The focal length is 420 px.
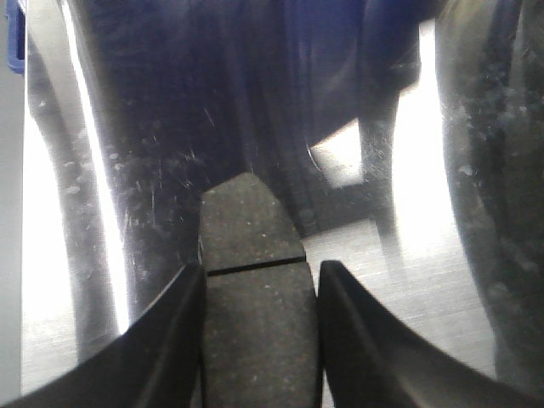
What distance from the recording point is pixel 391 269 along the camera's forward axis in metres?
0.250

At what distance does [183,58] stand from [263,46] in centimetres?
6.9

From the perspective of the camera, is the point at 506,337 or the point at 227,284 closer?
the point at 227,284

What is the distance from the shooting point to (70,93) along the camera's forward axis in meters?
0.331

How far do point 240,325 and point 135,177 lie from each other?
20.5cm

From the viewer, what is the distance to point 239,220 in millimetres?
124

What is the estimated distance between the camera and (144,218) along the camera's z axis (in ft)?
0.887

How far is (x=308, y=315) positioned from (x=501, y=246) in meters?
0.200

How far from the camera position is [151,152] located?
0.302 metres

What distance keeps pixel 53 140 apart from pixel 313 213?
0.193m

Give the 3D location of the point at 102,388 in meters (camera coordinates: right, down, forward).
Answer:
(-0.023, 0.030, 0.062)

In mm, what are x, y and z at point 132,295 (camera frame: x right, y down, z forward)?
(-75, 64, 242)

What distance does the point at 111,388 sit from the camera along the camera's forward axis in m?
0.062

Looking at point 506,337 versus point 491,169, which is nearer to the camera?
point 506,337

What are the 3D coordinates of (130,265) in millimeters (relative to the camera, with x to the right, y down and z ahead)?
(-79, 49, 252)

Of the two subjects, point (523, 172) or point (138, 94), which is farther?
point (138, 94)

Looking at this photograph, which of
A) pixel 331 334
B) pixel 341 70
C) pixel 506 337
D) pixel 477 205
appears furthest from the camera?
pixel 341 70

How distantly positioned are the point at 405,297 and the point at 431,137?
12.9 centimetres

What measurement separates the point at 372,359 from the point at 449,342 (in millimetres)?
187

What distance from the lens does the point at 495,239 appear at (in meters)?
0.258

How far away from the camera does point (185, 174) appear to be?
29.2 centimetres

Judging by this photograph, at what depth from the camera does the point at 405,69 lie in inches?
13.82

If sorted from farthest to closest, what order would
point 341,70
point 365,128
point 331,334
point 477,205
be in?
1. point 341,70
2. point 365,128
3. point 477,205
4. point 331,334
